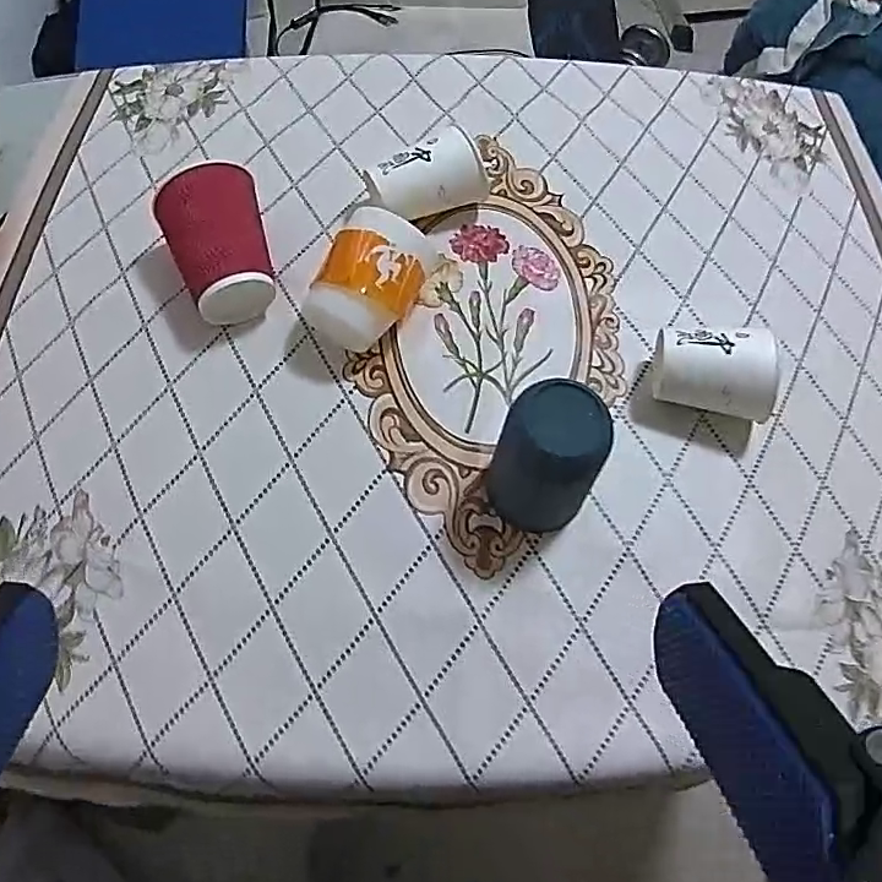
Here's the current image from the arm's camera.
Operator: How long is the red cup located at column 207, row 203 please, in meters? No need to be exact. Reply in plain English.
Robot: I make the red cup located at column 207, row 203 about 0.13 m.
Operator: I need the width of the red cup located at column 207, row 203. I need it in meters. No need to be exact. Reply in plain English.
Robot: The red cup located at column 207, row 203: about 0.07 m.
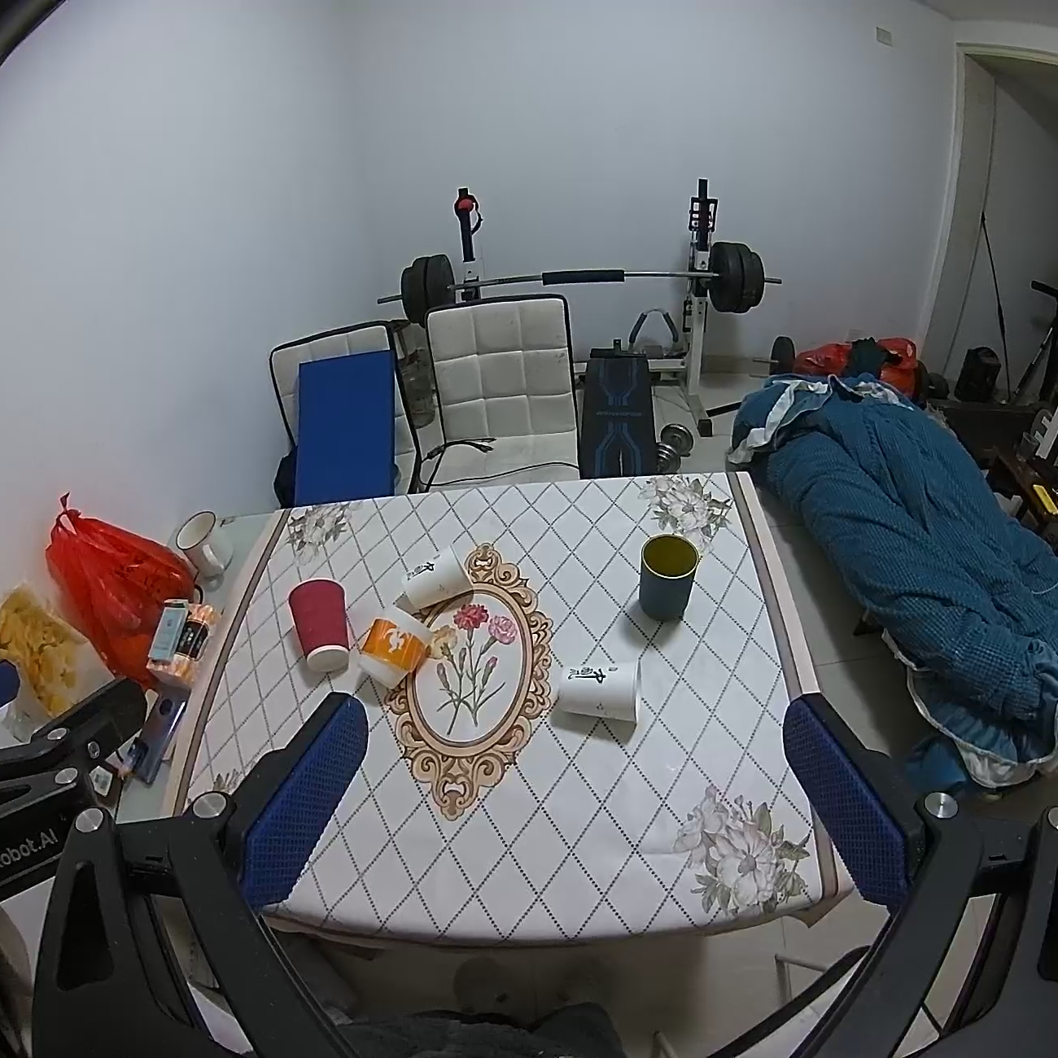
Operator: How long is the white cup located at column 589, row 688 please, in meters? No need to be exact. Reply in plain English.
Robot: I make the white cup located at column 589, row 688 about 0.09 m.
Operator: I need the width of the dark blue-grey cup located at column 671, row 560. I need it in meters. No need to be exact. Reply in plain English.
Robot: The dark blue-grey cup located at column 671, row 560: about 0.06 m.
